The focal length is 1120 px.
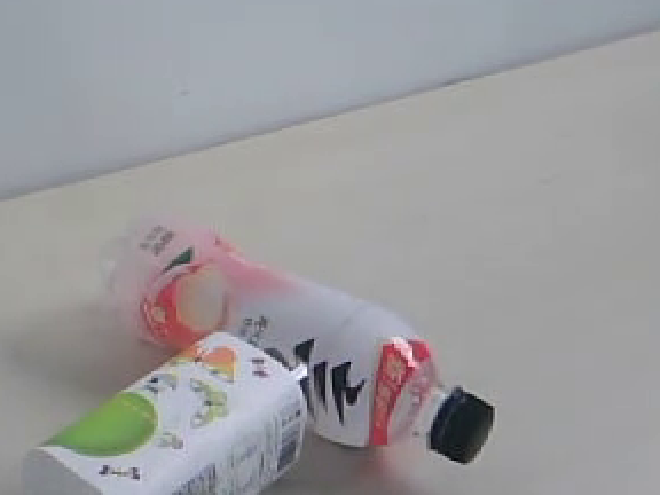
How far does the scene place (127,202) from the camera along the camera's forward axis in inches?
27.73

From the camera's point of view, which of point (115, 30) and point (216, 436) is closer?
point (216, 436)

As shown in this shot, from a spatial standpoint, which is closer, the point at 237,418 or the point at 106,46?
the point at 237,418

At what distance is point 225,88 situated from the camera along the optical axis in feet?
2.506

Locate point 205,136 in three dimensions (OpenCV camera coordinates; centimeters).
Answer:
(-8.6, -7.7, 77.5)

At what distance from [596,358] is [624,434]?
0.059m

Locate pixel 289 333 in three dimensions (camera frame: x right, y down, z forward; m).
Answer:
(-0.018, 0.039, 0.519)

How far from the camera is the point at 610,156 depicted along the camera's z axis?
82.1cm

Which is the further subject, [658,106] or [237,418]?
[658,106]

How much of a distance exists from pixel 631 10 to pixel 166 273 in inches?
23.02

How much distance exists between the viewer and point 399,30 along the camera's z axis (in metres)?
0.836

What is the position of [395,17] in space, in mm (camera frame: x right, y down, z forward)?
(45, -164, 826)

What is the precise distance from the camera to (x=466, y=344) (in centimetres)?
62.0

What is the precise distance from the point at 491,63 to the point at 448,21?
0.235 feet

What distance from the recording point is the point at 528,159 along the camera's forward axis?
80.6 centimetres

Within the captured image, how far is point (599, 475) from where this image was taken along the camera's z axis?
0.547 meters

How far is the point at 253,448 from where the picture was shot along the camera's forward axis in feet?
1.533

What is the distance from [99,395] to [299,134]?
311mm

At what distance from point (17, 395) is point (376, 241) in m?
0.252

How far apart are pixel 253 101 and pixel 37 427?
0.332 metres

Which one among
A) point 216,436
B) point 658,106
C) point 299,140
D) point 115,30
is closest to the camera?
point 216,436

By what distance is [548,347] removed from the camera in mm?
627

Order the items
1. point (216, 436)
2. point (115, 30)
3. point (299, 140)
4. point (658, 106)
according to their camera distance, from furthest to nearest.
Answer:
point (658, 106)
point (299, 140)
point (115, 30)
point (216, 436)
